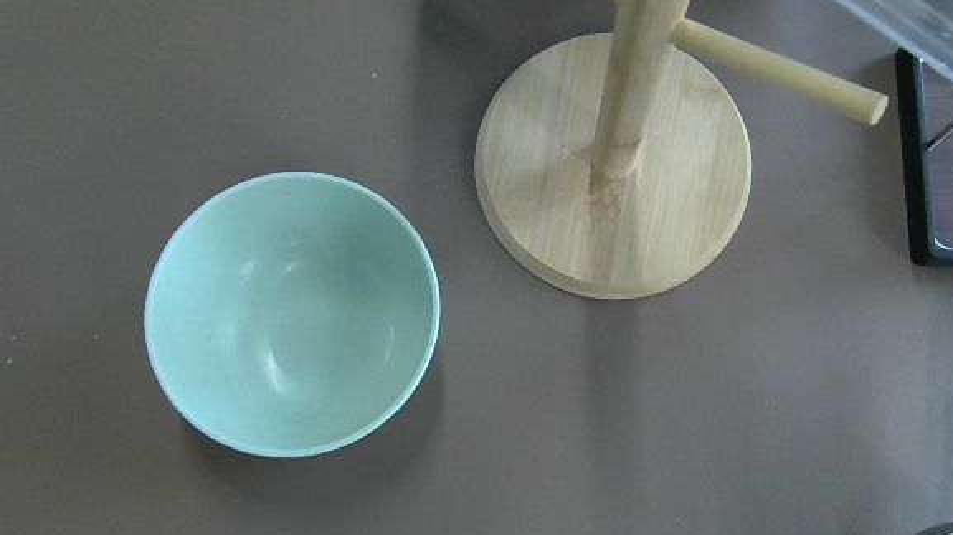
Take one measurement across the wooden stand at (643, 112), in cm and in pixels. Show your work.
Physical size: about 13.4 cm
Edges: (579, 38), (737, 222)
Apparent size = sqrt((737 - 579)^2 + (222 - 38)^2) = 243 px
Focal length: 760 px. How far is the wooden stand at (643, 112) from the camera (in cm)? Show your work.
Depth = focal length * physical size / apparent size = 760 * 13.4 / 243 = 41.9 cm
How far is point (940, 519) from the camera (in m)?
0.395
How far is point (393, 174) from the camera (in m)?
0.420
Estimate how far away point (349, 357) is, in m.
0.394
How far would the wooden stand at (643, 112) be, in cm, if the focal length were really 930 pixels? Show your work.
Depth = focal length * physical size / apparent size = 930 * 13.4 / 243 = 51.3 cm
